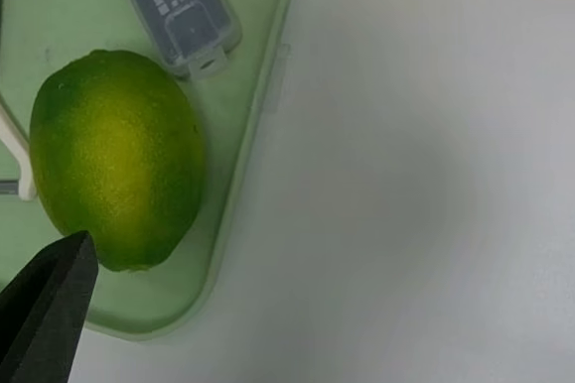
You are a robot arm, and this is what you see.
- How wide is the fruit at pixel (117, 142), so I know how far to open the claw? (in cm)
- Somewhere near 6.3cm.
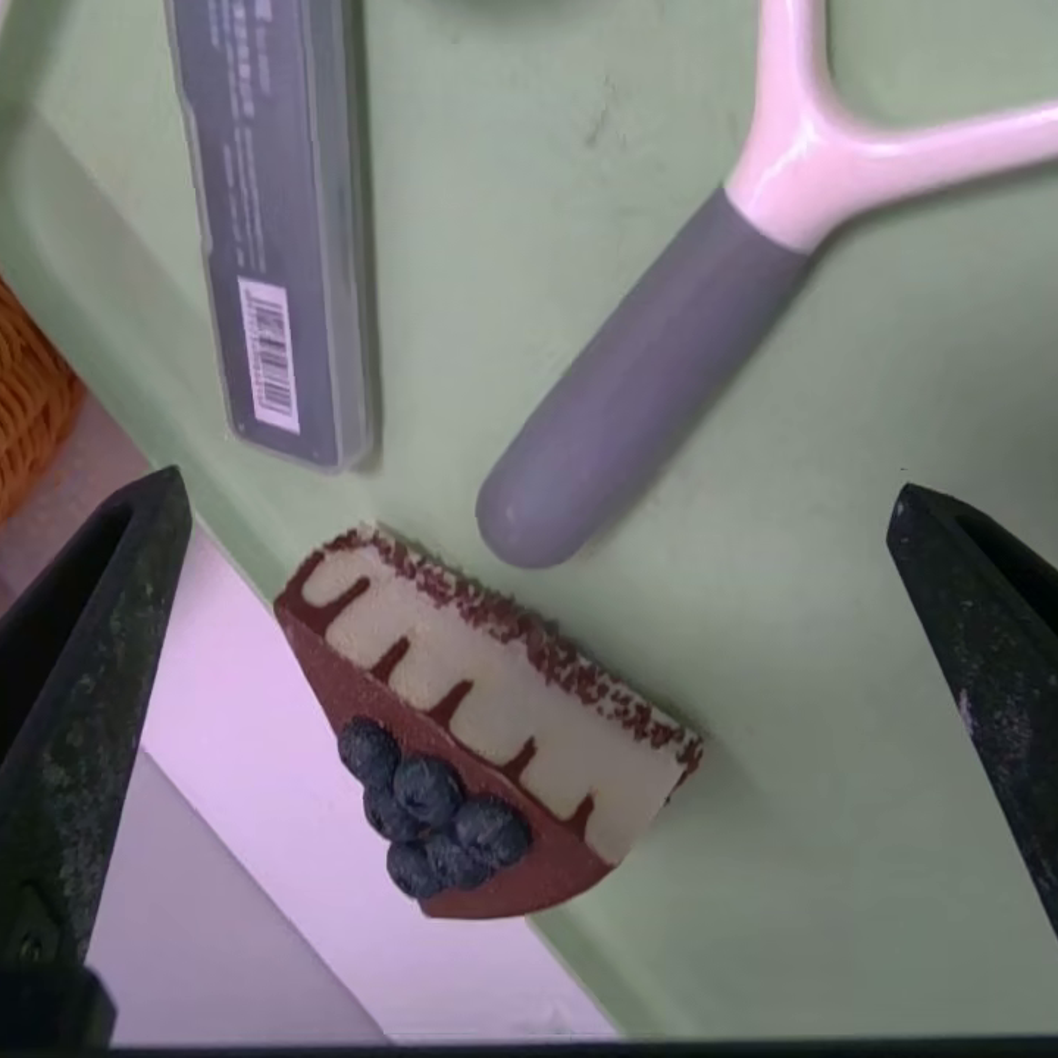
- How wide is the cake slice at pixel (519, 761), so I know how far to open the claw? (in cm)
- Somewhere near 5.9cm.
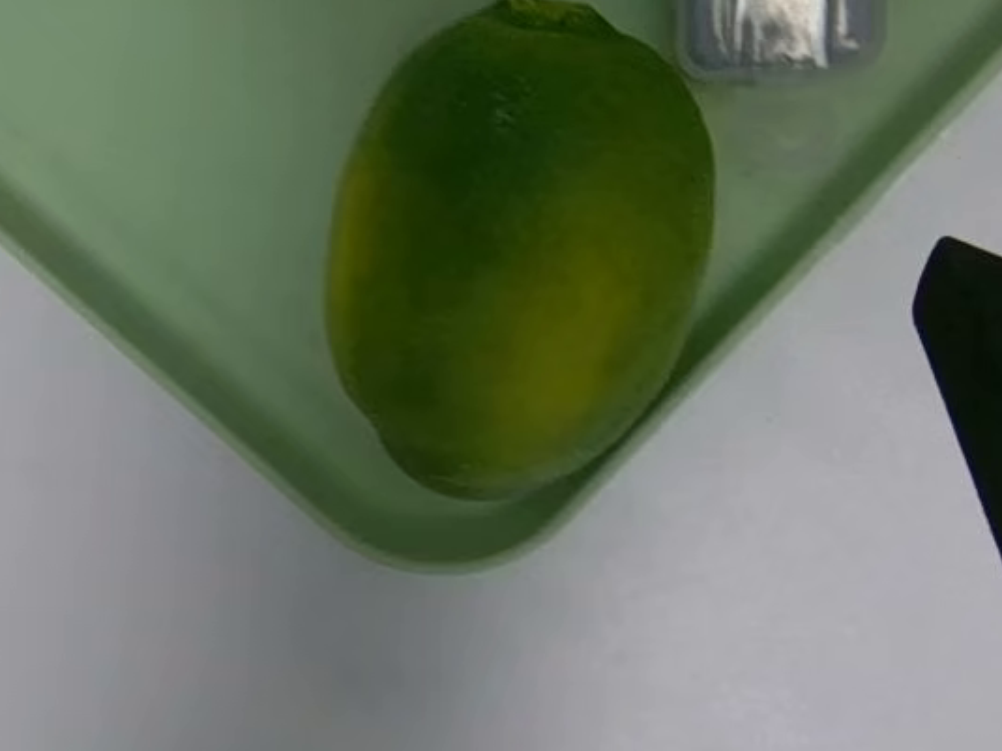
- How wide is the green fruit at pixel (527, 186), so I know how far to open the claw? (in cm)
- Somewhere near 6.0cm.
